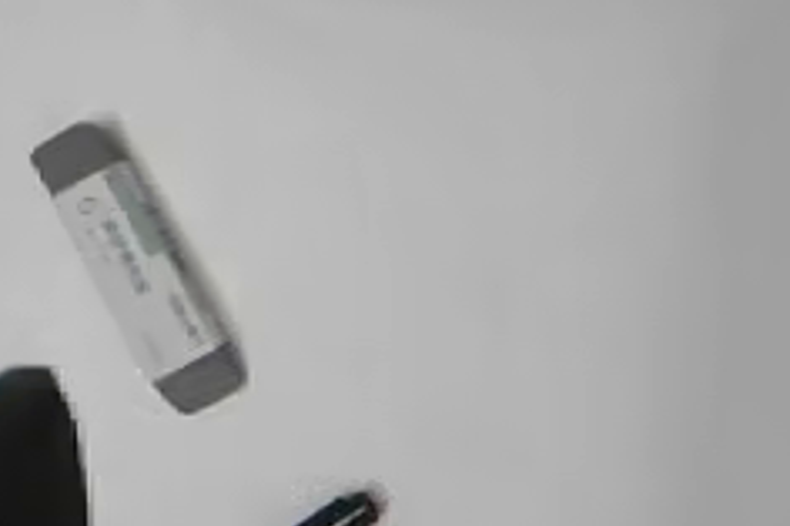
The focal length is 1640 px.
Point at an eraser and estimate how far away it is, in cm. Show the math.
Pixel: (182, 343)
Edges: (66, 131), (213, 402)
Size in the image = √((213 - 66)² + (402 - 131)²) = 308 px
Real size ≈ 6.4 cm
Depth = focal length · real size / size in the image = 1640 · 6.4 / 308 = 34.1 cm
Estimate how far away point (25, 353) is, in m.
0.351
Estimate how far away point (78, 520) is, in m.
0.120
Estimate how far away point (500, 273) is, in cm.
34.8
